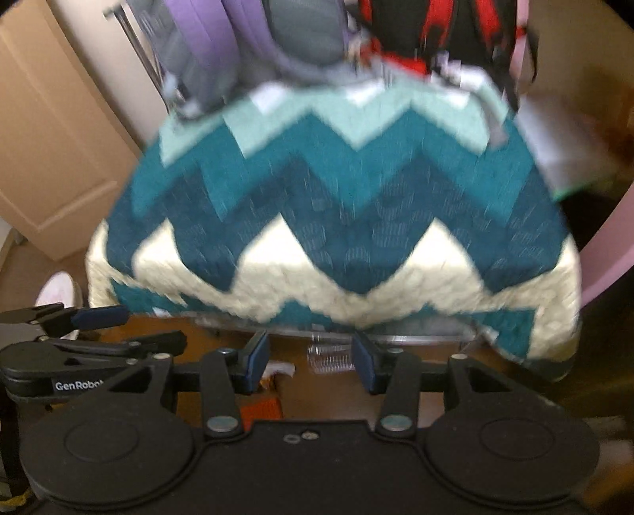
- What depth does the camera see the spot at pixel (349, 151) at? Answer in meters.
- about 0.316 m
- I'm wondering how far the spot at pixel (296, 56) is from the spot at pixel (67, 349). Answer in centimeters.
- about 45.7 cm
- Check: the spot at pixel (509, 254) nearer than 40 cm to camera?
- yes
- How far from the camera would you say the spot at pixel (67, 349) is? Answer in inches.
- about 5.2 in
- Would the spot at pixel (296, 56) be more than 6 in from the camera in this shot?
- yes
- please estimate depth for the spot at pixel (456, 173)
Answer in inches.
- about 10.6 in
